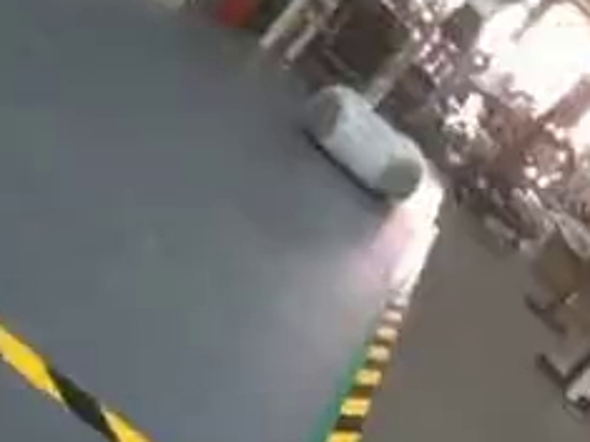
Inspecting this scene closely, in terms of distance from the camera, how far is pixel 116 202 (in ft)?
5.889

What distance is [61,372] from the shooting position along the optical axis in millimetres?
1154

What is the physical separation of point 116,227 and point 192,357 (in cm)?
37.4

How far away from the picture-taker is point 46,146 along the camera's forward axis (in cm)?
180.7

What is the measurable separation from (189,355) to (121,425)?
30.0 centimetres

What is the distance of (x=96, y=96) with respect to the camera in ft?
7.584

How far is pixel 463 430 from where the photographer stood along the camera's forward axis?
2.009 meters

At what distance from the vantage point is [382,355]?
2.072 meters

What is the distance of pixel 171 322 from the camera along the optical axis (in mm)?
1487

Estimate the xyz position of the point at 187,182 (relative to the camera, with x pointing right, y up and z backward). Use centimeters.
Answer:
(-25.5, 9.2, -223.3)

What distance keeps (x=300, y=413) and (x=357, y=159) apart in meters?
2.422

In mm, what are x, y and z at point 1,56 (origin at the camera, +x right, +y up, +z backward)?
(-622, 353, -2086)

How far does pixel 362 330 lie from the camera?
2145mm

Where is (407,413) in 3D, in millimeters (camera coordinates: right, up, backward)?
(252, -435, -1869)

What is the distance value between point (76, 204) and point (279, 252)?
67.7cm

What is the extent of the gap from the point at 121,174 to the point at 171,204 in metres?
0.127

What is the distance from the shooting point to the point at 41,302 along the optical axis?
127.5cm

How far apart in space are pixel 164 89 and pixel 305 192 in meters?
0.557
